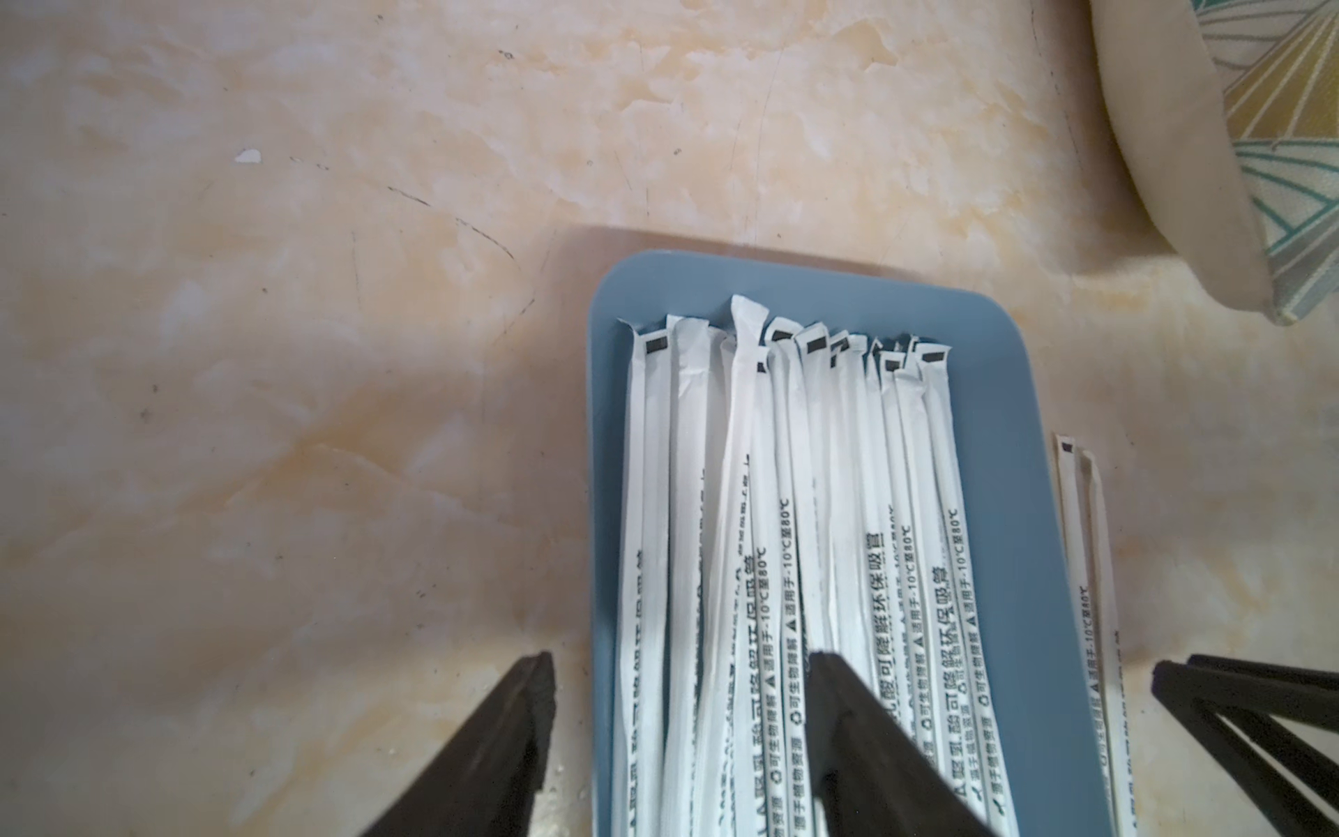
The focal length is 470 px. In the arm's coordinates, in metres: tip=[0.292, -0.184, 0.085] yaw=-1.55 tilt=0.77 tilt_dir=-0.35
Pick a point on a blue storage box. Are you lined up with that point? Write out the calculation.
Blue storage box: at (657, 283)
Where the gripper would land, going straight down: (609, 625)
Offset right in the image ≈ 0.009 m
Offset up in the image ≈ 0.107 m
Image right, in the arm's axes = (cos(yaw), sin(yaw)) = (cos(-1.55), sin(-1.55)) = (0.021, -1.000)
Image up, in the arm's axes = (-sin(yaw), cos(yaw)) = (1.000, 0.021)
Move = offset right × image right + offset up × image up = 0.009 × (0.021, -1.000) + 0.107 × (1.000, 0.021) = (0.107, -0.007) m
Target = tip + move = (0.292, -0.184) + (0.107, -0.007) = (0.399, -0.191) m
Distance to move = √(0.107² + (-0.007)²) = 0.107 m
Lined up (within 0.02 m)? 0.107 ≥ 0.02, so no
